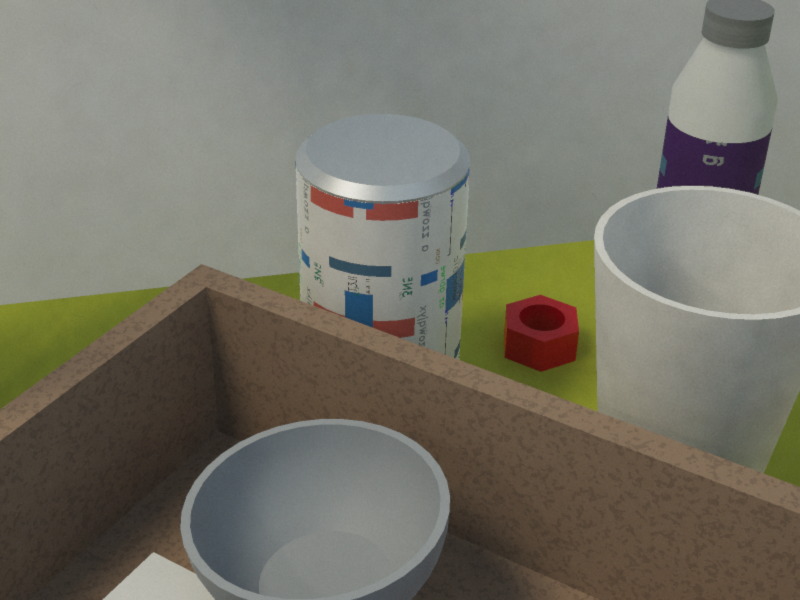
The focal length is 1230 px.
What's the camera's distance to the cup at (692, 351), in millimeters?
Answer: It's roughly 413 millimeters from the lens.
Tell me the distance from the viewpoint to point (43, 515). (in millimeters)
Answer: It's roughly 426 millimeters from the lens.
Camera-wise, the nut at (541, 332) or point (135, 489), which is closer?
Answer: Point (135, 489) is nearer the lens.
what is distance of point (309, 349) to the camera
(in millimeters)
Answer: Maybe 455 millimeters.
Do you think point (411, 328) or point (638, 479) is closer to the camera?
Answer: Point (638, 479) is closer.
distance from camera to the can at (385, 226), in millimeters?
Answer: Approximately 445 millimeters.
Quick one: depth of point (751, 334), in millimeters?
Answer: Point (751, 334) sits about 404 millimeters away.
